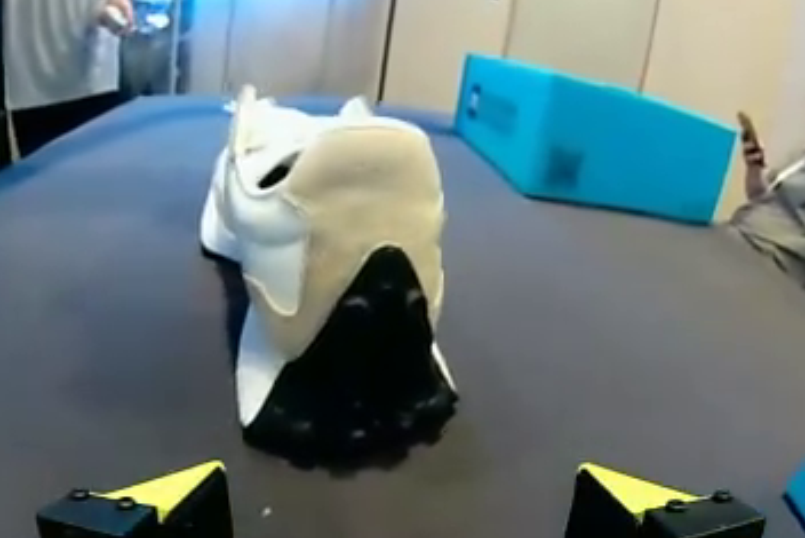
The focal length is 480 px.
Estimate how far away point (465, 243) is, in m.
0.380
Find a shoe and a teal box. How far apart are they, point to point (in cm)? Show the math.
Shoe: pixel (328, 214), depth ~ 15.2 cm
Teal box: pixel (577, 140), depth ~ 48.9 cm
Offset across the image ~ 26.2 cm
Depth offset = 48.9 - 15.2 = 33.7 cm
Total distance = sqrt(offset across the image**2 + depth offset**2) = sqrt(26.2**2 + 33.7**2) = 42.7 cm
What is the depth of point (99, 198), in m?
0.378
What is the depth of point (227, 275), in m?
0.289
